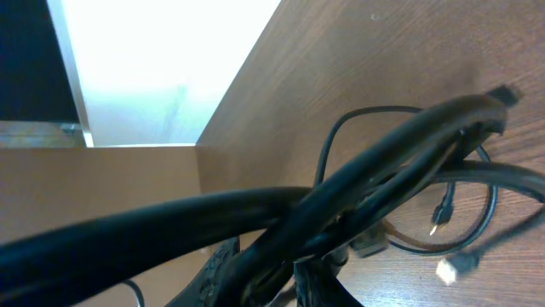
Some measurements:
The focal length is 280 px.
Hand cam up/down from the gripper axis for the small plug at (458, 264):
down
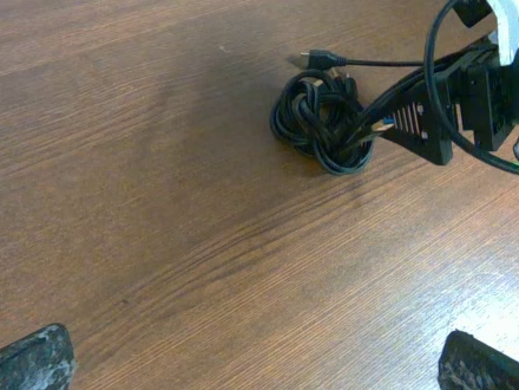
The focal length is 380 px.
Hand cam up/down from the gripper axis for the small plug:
up
